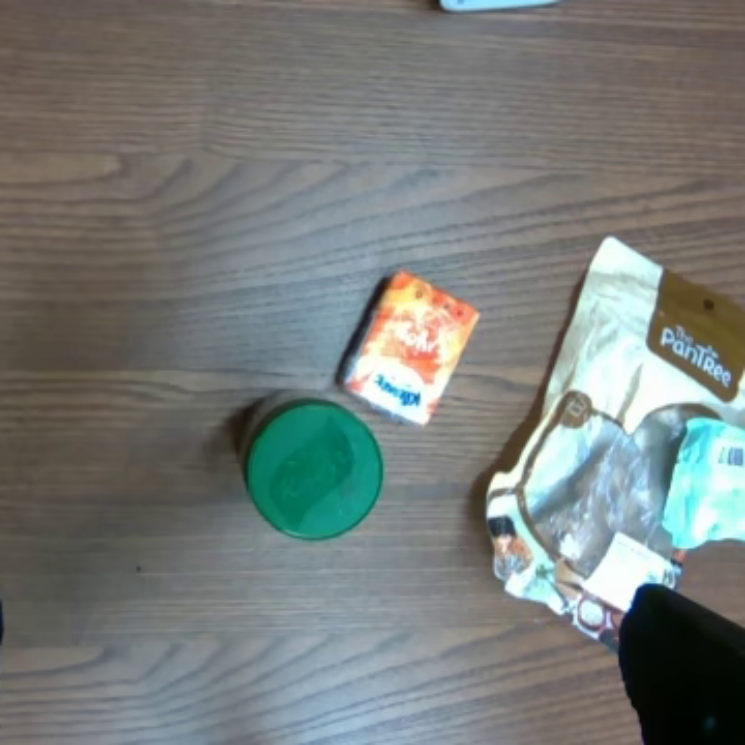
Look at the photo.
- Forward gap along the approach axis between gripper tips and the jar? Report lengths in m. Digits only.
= 0.195
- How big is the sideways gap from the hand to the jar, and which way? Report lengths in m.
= right by 0.004
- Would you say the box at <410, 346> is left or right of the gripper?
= right
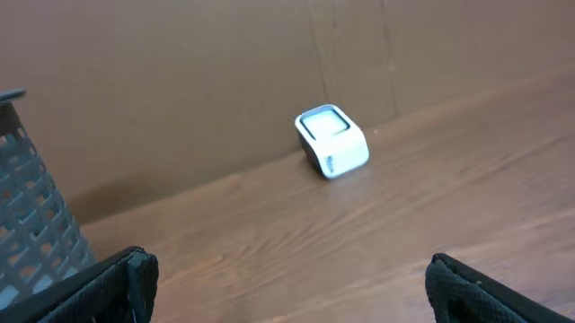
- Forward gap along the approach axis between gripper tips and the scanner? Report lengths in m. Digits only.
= 0.381
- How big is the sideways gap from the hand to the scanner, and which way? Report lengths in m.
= right by 0.073
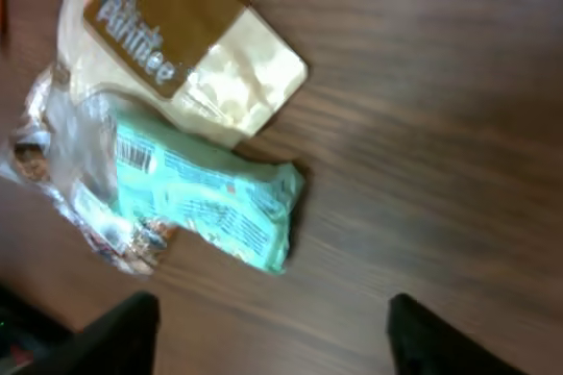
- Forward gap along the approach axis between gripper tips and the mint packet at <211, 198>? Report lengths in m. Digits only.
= 0.101
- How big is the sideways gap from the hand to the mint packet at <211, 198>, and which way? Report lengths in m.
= left by 0.040
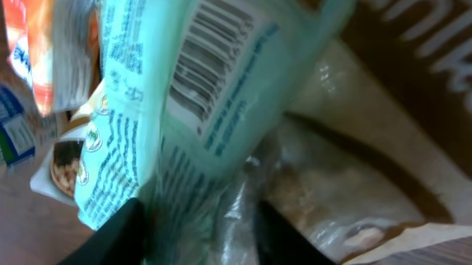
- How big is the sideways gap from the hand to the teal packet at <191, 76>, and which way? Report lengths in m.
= left by 0.004
